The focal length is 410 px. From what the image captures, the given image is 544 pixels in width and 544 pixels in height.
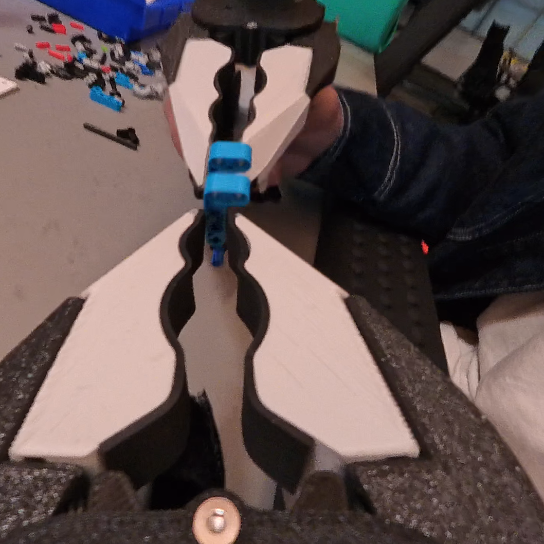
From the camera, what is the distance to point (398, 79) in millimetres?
1017

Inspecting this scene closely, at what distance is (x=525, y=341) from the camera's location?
340mm

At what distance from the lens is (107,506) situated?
0.181 feet

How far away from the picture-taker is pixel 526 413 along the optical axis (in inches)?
11.69

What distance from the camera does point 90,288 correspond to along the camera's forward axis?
3.60 inches
